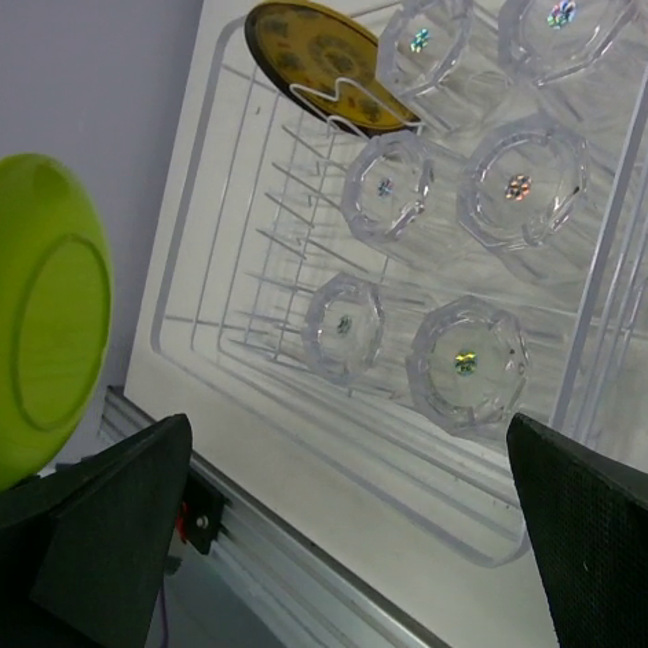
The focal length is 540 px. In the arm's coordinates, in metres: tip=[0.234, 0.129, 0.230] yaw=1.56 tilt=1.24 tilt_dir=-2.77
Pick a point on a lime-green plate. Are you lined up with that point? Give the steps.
Lime-green plate: pixel (7, 317)
Where the gripper would land if it went straight down: (642, 423)
Error right in the picture ≈ -0.125 m
Error up in the picture ≈ 0.036 m
Picture right, in the arm's axes = (cos(yaw), sin(yaw)) = (cos(1.56), sin(1.56)) = (0.011, 1.000)
Picture up, in the arm's axes = (-sin(yaw), cos(yaw)) = (-1.000, 0.011)
Move = error right * picture right + error up * picture up = -0.125 * (0.011, 1.000) + 0.036 * (-1.000, 0.011) = (-0.037, -0.125) m
Goal = tip + move = (0.234, 0.129) + (-0.037, -0.125) = (0.197, 0.004) m
Length of the move = sqrt((-0.037)^2 + (-0.125)^2) = 0.130 m
Lined up (within 0.02 m)? 0.130 >= 0.02, so no
